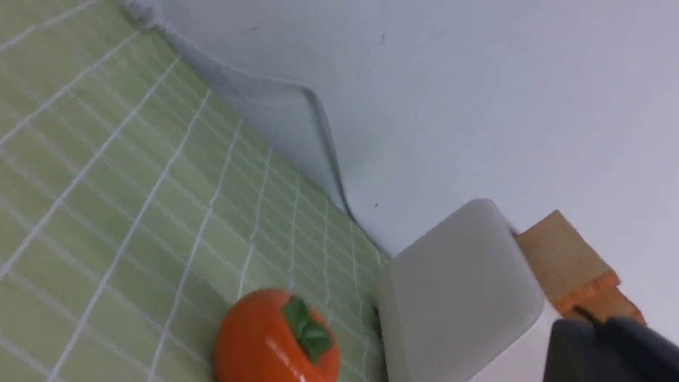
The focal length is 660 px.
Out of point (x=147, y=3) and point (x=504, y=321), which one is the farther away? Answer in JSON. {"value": "point (x=147, y=3)"}
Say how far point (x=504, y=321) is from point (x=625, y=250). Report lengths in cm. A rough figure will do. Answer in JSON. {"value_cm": 43}
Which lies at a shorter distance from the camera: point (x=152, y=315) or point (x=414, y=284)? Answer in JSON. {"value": "point (x=152, y=315)"}
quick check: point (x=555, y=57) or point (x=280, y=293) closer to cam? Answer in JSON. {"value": "point (x=280, y=293)"}
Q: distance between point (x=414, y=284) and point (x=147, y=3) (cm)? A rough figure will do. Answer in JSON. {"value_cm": 41}
